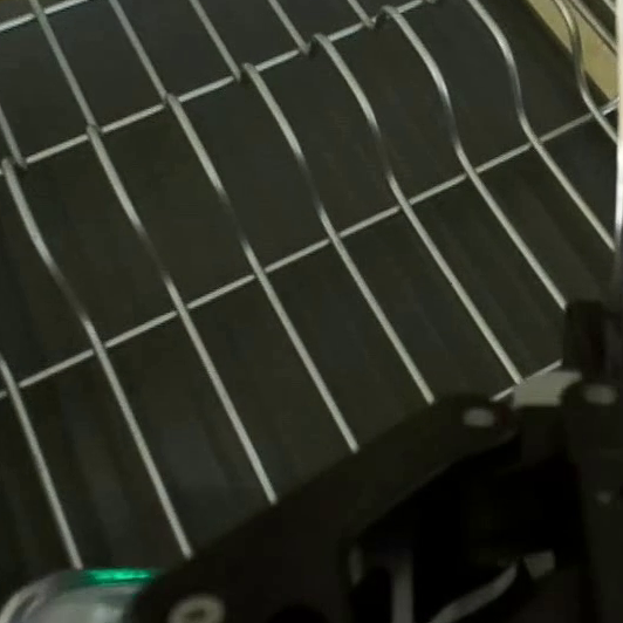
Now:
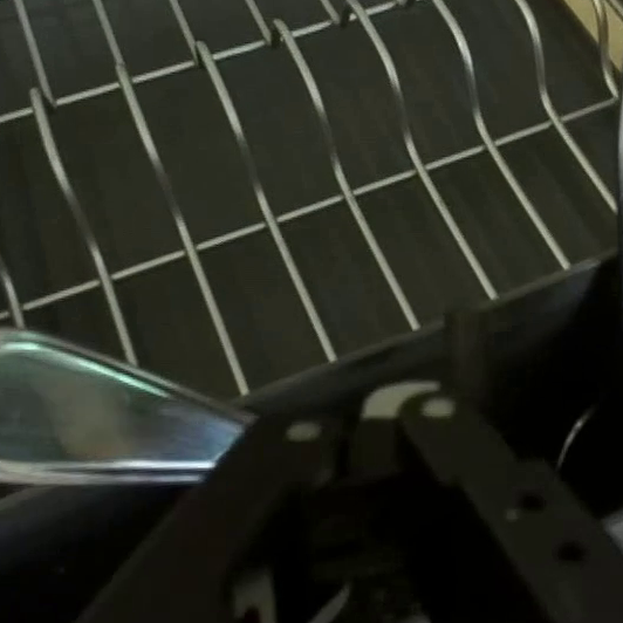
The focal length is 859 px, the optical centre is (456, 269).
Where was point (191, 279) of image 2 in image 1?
[186, 340]
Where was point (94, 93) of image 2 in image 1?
[62, 147]
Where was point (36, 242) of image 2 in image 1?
[24, 313]
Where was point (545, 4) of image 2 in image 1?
[513, 11]
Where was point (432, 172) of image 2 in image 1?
[416, 207]
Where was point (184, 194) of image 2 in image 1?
[167, 251]
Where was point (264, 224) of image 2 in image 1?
[252, 276]
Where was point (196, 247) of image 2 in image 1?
[187, 306]
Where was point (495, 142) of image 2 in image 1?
[476, 169]
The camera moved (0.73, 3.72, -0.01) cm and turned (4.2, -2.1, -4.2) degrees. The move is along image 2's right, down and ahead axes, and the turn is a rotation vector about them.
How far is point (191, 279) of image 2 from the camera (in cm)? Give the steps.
Match in image 1: (186, 340)
Lens distortion: small
Without the rotation = (186, 340) rotated by (-4.2, 2.1, 4.2) degrees = (211, 384)
Disparity in y = 384 - 279 = 105 px
Pixels from centre = 384 - 269 = 115 px
Depth = (focal length * move down - pixels from centre * move ahead) / disparity = (859 * 3.72 - 115 * (-0.01)) / 105 = (3195.48 - (-1.15)) / 105 = 3196.63 / 105 = 30.4 cm
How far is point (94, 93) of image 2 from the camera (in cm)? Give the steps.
Match in image 1: (62, 147)
Lens distortion: small
Without the rotation = (62, 147) rotated by (-4.2, 2.1, 4.2) degrees = (110, 185)
Disparity in y = 185 - 93 = 92 px
Pixels from centre = 185 - 269 = -84 px
Depth = (focal length * move down - pixels from centre * move ahead) / disparity = (859 * 3.72 - (-84) * (-0.01)) / 92 = (3195.48 - 0.84) / 92 = 3194.64 / 92 = 34.7 cm
